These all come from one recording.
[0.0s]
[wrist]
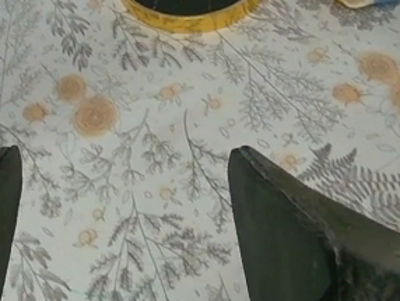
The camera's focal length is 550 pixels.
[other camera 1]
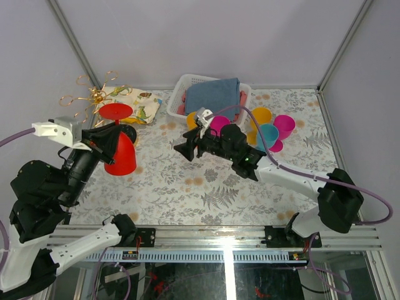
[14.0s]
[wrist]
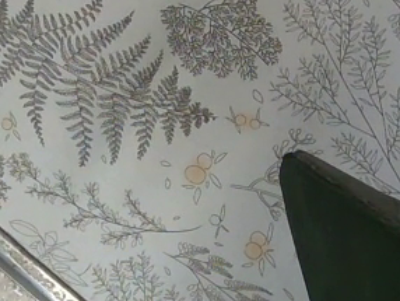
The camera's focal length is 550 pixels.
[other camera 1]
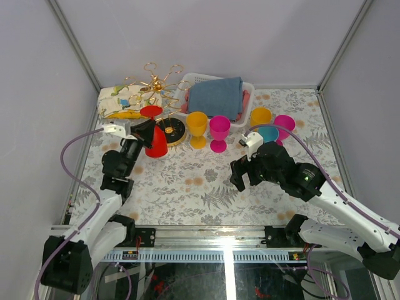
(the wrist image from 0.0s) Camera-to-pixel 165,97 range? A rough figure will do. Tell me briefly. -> The camera is 47 centimeters from pixel 165,97.
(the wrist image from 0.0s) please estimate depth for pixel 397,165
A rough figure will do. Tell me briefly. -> Its depth is about 43 centimeters.
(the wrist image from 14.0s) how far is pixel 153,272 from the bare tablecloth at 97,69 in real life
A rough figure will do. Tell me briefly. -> Approximately 13 centimeters.
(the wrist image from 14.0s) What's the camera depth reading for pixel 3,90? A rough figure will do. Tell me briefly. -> Pixel 3,90 sits about 34 centimeters away.
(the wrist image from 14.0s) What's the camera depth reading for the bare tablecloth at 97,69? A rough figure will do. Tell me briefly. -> Estimated at 34 centimeters.
